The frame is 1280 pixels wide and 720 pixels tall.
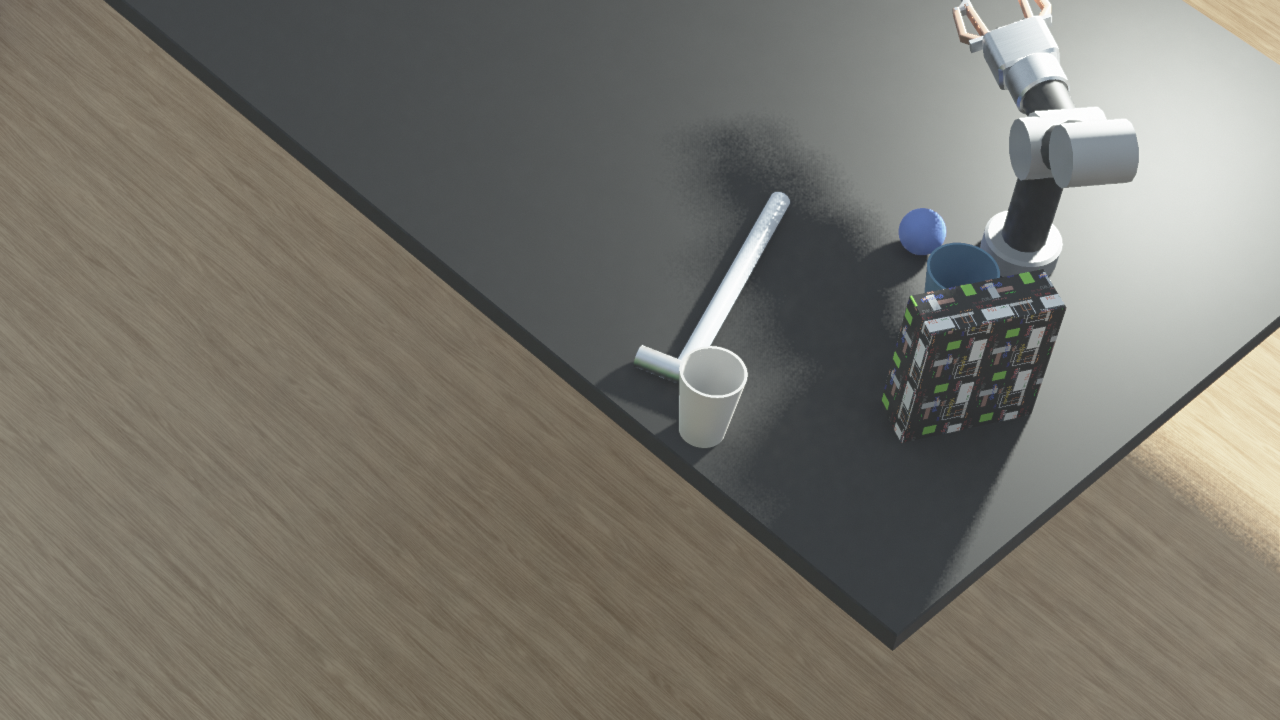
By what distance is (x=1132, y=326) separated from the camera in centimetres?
340.0

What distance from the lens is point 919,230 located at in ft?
11.148

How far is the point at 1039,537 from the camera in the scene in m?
4.327

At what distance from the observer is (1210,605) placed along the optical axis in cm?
427.7

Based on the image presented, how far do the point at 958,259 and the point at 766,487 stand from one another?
37.8 centimetres

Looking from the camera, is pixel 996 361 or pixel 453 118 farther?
pixel 453 118

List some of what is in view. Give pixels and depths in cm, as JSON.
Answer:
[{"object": "hammer", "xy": [722, 295], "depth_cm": 332.3}, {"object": "cup", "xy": [709, 394], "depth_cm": 321.1}]

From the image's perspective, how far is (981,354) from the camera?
3160 millimetres

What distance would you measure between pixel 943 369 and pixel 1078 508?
128.2 centimetres

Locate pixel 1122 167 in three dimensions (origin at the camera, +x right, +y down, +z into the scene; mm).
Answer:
(538, -215, 3173)

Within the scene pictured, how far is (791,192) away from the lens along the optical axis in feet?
11.436

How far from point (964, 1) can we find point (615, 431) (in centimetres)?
114.2

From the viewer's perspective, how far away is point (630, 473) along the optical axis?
14.175 feet

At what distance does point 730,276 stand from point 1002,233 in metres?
0.343

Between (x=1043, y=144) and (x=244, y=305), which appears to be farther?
(x=244, y=305)

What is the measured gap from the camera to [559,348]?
327.5 centimetres

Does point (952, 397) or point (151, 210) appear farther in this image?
point (151, 210)

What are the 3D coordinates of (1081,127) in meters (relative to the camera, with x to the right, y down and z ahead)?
(0.492, -0.259, 3.171)
